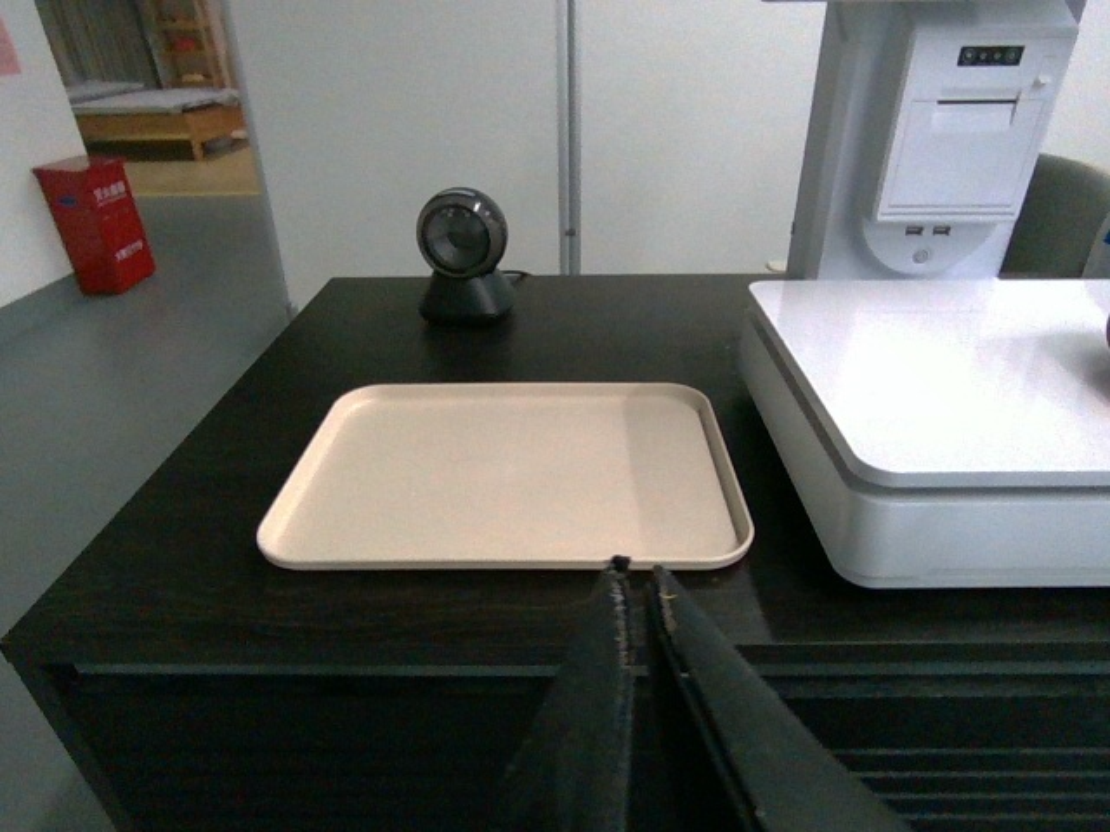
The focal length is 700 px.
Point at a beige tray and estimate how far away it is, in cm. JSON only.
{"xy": [418, 475], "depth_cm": 50.0}
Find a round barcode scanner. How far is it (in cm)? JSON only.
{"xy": [460, 226], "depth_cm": 70.3}
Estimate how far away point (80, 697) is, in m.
0.395
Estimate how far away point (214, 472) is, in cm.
50.9
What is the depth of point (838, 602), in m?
0.386
